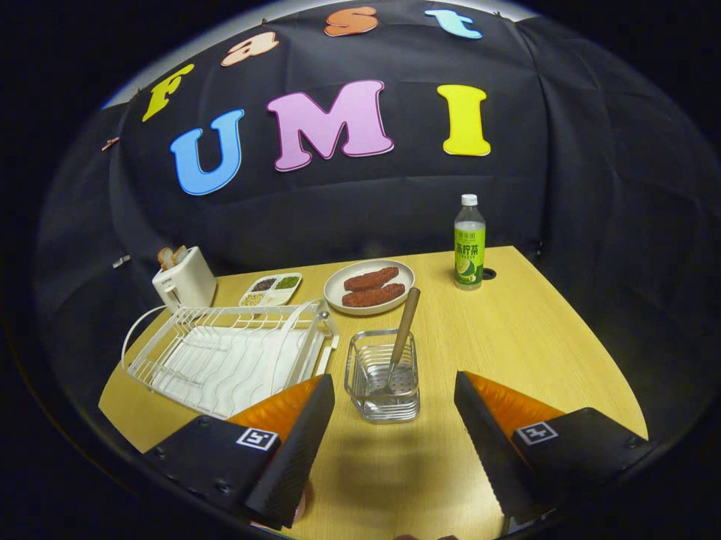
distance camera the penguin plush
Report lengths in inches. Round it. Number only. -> not in view
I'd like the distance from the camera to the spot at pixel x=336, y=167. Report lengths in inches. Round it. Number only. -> 25
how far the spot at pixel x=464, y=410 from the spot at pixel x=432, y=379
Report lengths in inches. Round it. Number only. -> 8
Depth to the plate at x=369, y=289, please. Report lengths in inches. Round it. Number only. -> 20
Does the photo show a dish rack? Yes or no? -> yes
